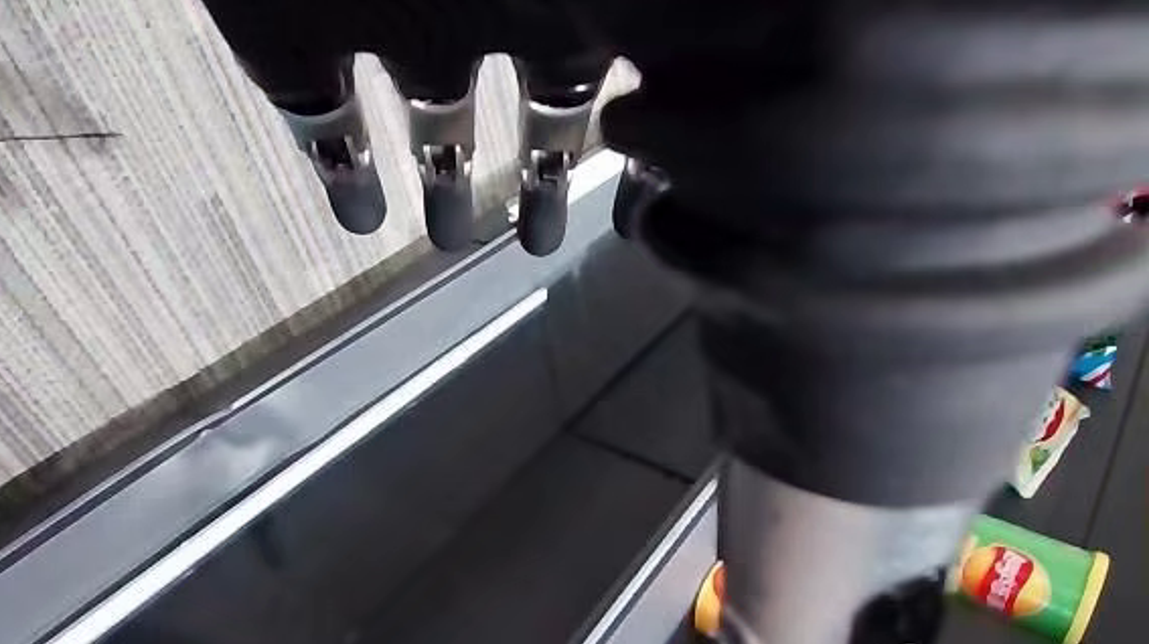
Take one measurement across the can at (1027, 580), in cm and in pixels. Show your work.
Actual size ≈ 5.3 cm
Endpoints: (1011, 617), (1047, 538)
Size in the image = sqrt((1047 - 1011)^2 + (617 - 538)^2) = 87 px
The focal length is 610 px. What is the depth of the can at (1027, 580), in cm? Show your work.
Distance from the camera = focal length * actual size / size in the image = 610 * 5.3 / 87 = 37.2 cm
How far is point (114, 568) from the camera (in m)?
0.495
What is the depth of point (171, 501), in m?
0.519
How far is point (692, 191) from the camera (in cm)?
6.6
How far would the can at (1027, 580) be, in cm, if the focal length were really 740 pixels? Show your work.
Distance from the camera = focal length * actual size / size in the image = 740 * 5.3 / 87 = 45.1 cm
